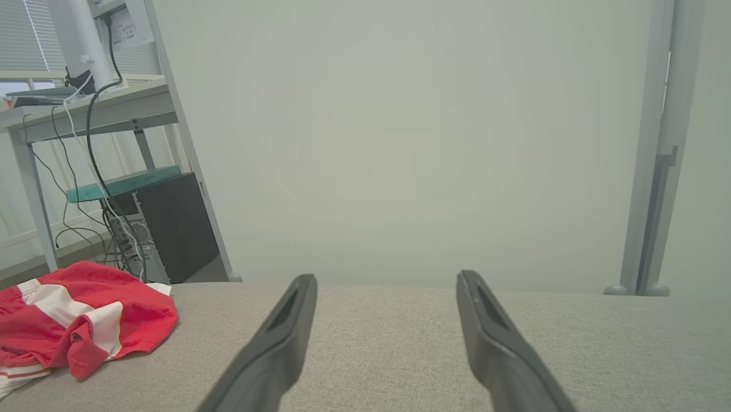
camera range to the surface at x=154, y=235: 1.489 meters.
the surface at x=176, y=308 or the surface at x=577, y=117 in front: The surface at x=176, y=308.
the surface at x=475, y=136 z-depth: 0.655 meters.
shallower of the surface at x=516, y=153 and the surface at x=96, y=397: The surface at x=96, y=397.
